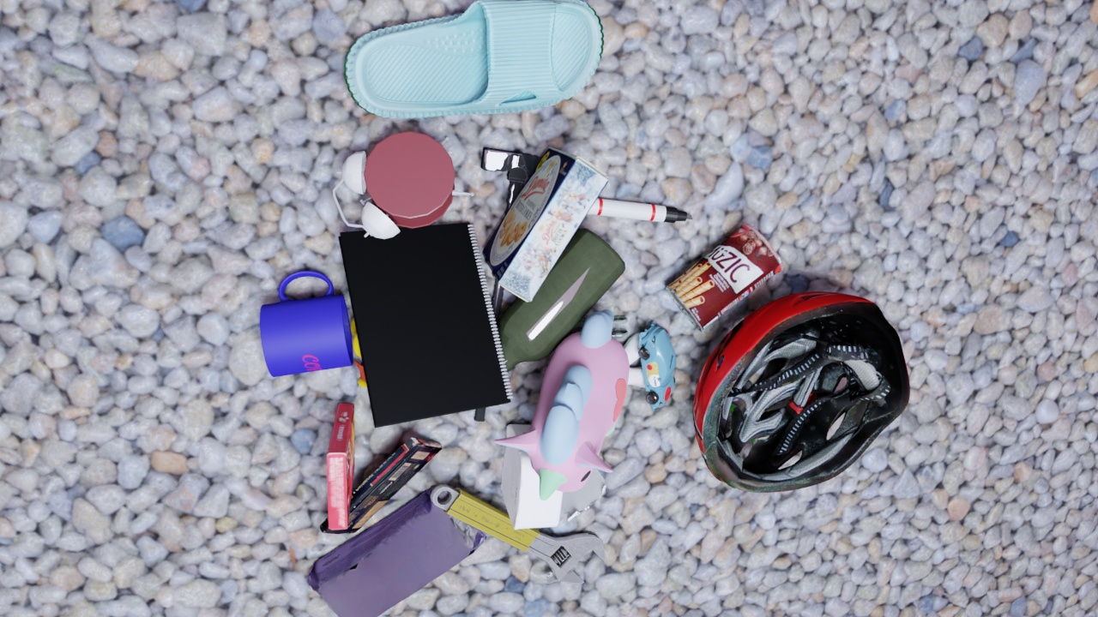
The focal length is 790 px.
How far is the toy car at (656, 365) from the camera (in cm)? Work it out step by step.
Opposite edges: (651, 322), (666, 403)
True span ≈ 10.0 cm
Span in the image = √((666 - 651)² + (403 - 322)²) = 82 px
Depth = focal length · true span / span in the image = 790 · 10.0 / 82 = 96.3 cm
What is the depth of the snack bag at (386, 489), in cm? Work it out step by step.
Opposite edges: (331, 533), (428, 440)
True span ≈ 15.9 cm
Span in the image = √((428 - 331)² + (533 - 440)²) = 134 px
Depth = focal length · true span / span in the image = 790 · 15.9 / 134 = 93.7 cm
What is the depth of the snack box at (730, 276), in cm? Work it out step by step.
Opposite edges: (681, 309), (769, 242)
True span ≈ 13.1 cm
Span in the image = √((769 - 681)² + (309 - 242)²) = 111 px
Depth = focal length · true span / span in the image = 790 · 13.1 / 111 = 93.2 cm
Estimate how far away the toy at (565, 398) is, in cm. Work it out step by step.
Opposite edges: (608, 312), (542, 499)
True span ≈ 21.3 cm
Span in the image = √((608 - 542)² + (499 - 312)²) = 198 px
Depth = focal length · true span / span in the image = 790 · 21.3 / 198 = 85.0 cm
